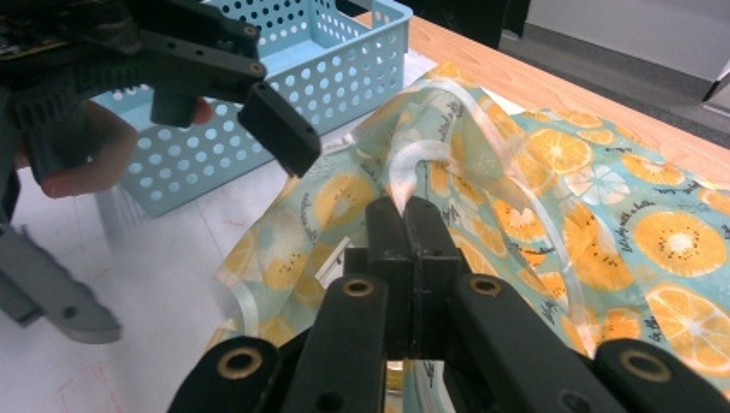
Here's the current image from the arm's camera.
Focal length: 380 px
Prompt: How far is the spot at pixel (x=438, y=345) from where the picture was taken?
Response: 7.9 cm.

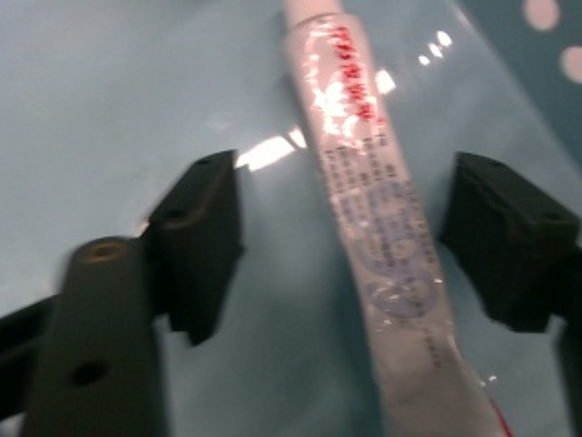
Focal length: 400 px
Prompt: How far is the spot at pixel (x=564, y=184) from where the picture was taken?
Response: 10.2 cm.

